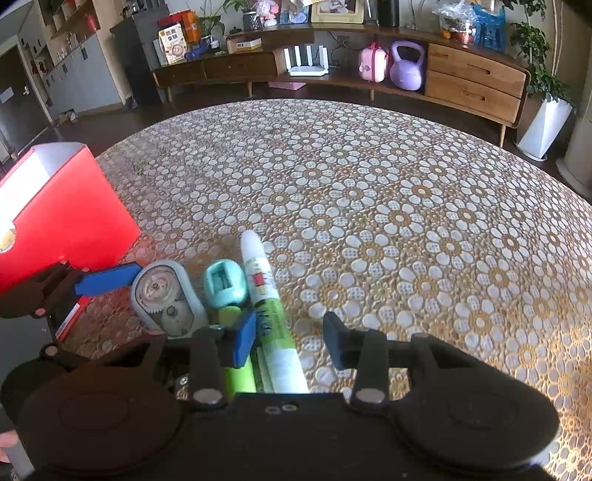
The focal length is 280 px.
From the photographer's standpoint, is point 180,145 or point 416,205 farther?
point 180,145

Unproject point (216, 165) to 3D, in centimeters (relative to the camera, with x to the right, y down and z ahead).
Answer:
(-8.7, -10.2, 30.4)

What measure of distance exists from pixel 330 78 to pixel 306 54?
247 mm

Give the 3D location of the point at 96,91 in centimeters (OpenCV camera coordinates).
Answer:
(-227.0, -187.9, 220.8)

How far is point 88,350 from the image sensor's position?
0.18 metres

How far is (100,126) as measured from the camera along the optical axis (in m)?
2.11

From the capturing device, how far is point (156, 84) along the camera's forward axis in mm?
1826

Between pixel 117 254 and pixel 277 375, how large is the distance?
203 mm

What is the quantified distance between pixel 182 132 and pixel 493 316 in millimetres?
457

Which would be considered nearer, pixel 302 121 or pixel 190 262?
pixel 190 262

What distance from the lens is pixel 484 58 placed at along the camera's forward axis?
0.78 m

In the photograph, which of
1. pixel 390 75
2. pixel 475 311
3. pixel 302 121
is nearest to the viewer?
pixel 475 311

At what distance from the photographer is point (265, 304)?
0.15 metres

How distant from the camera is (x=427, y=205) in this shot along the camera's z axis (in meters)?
0.23

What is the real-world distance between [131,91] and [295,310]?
312.4 cm

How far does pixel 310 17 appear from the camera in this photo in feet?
4.11

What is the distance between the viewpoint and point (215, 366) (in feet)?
0.23

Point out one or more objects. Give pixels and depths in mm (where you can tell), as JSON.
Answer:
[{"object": "green marker", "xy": [237, 377]}, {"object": "red box", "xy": [63, 218], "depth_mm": 165}]
